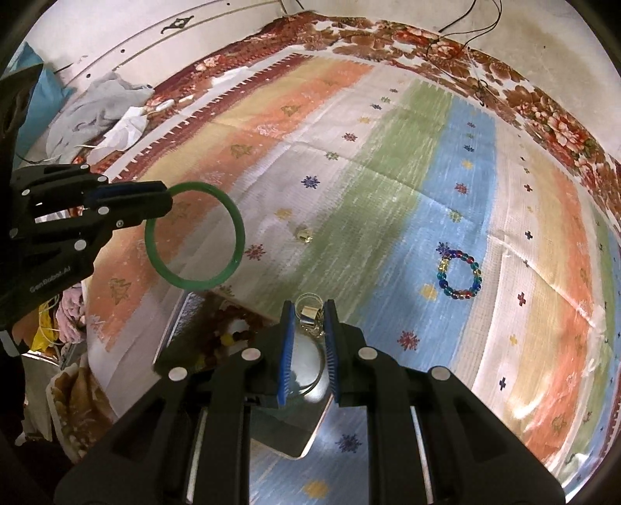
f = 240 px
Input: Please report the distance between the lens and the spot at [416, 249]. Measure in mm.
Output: 259mm.
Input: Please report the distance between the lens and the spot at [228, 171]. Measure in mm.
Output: 322mm.
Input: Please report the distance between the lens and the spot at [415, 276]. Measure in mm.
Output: 245mm.
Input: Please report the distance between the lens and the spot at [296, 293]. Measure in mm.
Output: 243mm.
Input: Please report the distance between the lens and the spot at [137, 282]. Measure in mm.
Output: 249mm.
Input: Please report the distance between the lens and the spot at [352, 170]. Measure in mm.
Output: 311mm.
